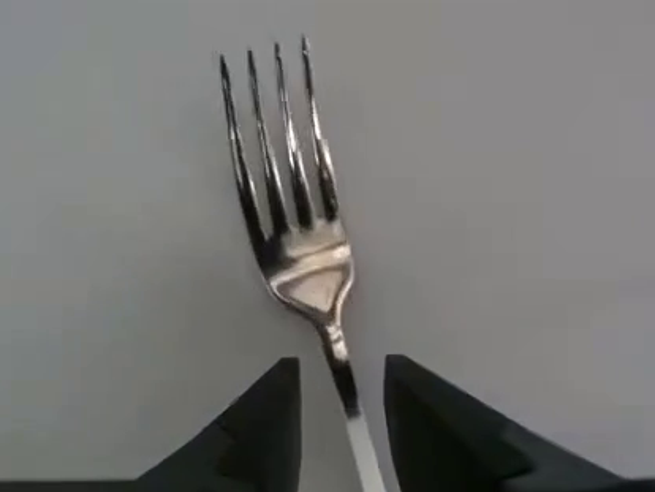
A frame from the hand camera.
the fork located at (312, 272) height off gripper centerline, wrist view - 22 mm up
camera depth of the fork located at (312, 272) - 106 mm
the fork located at (312, 272) lateral displacement - 6 mm left
